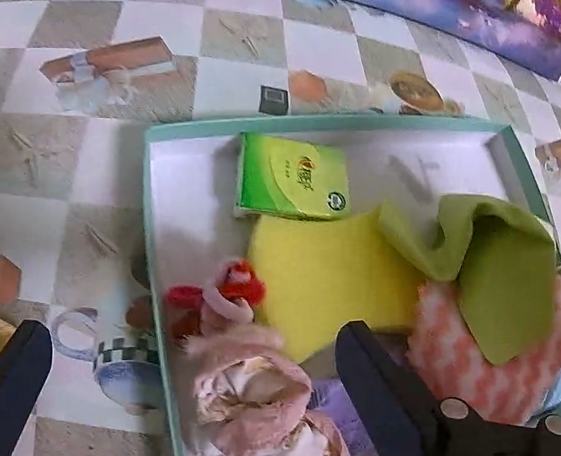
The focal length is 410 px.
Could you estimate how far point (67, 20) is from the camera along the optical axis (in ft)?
0.850

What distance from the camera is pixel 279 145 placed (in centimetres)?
23.0

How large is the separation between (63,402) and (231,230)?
0.433 feet

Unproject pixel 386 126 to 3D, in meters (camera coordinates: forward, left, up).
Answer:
(0.267, -0.074, 0.067)

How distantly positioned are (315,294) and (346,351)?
0.286ft

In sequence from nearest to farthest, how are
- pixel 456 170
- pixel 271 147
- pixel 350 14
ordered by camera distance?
pixel 271 147
pixel 456 170
pixel 350 14

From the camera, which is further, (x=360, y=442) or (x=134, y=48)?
(x=134, y=48)

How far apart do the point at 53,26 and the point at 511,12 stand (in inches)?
18.11

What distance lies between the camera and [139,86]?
0.252 m

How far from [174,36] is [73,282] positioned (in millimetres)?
196

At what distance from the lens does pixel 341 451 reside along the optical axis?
16.0cm

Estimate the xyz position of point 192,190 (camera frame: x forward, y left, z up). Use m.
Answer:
(0.231, 0.050, 0.021)

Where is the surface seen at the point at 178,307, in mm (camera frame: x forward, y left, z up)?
(192, 49, -39)

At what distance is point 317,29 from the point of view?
31.9 centimetres

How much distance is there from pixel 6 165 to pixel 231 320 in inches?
6.74

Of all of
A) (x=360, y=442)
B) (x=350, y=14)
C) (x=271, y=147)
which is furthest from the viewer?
(x=350, y=14)

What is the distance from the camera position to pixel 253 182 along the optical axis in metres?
0.217

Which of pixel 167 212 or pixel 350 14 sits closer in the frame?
pixel 167 212

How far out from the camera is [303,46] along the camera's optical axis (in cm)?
30.5

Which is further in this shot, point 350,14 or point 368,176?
point 350,14

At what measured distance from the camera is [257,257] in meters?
0.196

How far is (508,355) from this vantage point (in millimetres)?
179

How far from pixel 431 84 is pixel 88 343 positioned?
0.336 metres
